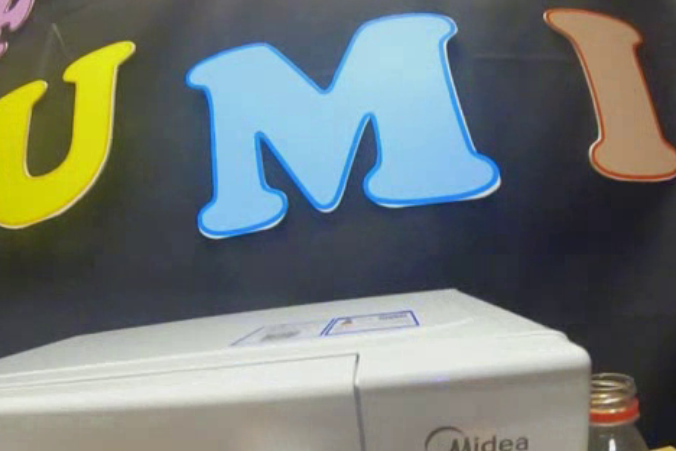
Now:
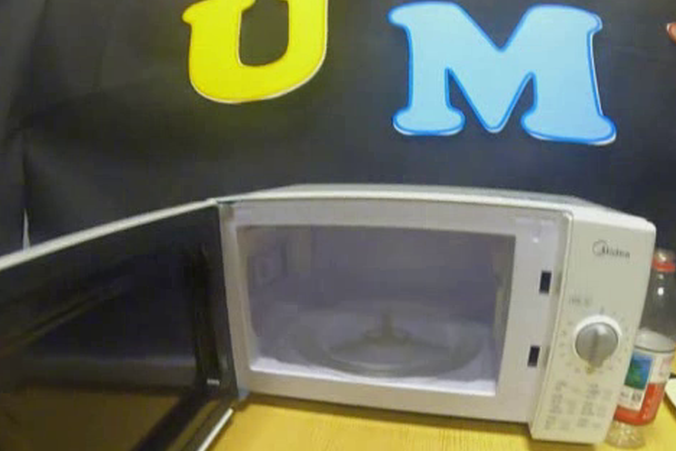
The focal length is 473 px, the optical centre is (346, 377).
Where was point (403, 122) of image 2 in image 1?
[210, 221]
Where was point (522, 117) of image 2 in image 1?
[364, 181]
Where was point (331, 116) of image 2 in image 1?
[130, 228]
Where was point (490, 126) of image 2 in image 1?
[322, 204]
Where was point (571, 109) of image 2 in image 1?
[431, 153]
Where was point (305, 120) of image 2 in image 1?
[103, 238]
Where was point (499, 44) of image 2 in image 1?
[322, 83]
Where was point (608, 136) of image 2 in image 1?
[490, 183]
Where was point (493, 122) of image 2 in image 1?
[325, 196]
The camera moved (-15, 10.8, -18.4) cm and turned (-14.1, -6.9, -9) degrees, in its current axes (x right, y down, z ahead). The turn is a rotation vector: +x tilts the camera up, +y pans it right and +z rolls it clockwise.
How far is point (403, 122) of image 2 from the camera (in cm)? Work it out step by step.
Same point in image 1: (210, 221)
Lens distortion: too large to triangulate
Depth ≈ 65.0 cm
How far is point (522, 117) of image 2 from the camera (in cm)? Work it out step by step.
Same point in image 1: (364, 181)
Lens distortion: too large to triangulate
Depth ≈ 58.6 cm
